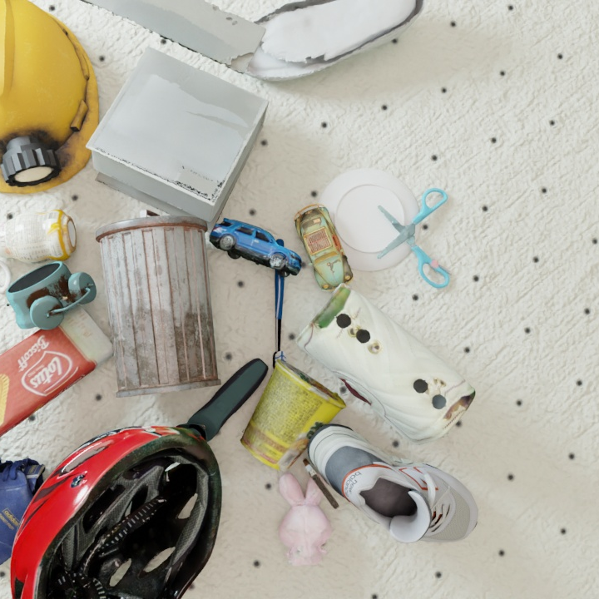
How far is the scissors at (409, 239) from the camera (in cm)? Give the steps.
Edges: (435, 187), (435, 288)
Actual size across the view ≈ 12.8 cm
Size in pixels = 288 - 187 = 101 px
Focal length ≈ 760 px
Distance = focal length · actual size / size in pixels = 760 · 12.8 / 101 = 96.3 cm
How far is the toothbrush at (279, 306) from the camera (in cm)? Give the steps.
Edges: (279, 239), (278, 359)
Actual size across the view ≈ 15.0 cm
Size in pixels = √((279 - 278)² + (359 - 239)²) = 120 px
Distance = focal length · actual size / size in pixels = 760 · 15.0 / 120 = 95.0 cm
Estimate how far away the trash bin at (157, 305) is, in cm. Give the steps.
Edges: (149, 214), (169, 391)
Actual size across the view ≈ 20.9 cm
Size in pixels = √((169 - 149)² + (391 - 214)²) = 178 px
Distance = focal length · actual size / size in pixels = 760 · 20.9 / 178 = 89.2 cm
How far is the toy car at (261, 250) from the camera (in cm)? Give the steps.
Edges: (209, 232), (302, 263)
Actual size across the view ≈ 12.0 cm
Size in pixels = √((302 - 209)² + (263 - 232)²) = 98 px
Distance = focal length · actual size / size in pixels = 760 · 12.0 / 98 = 93.1 cm
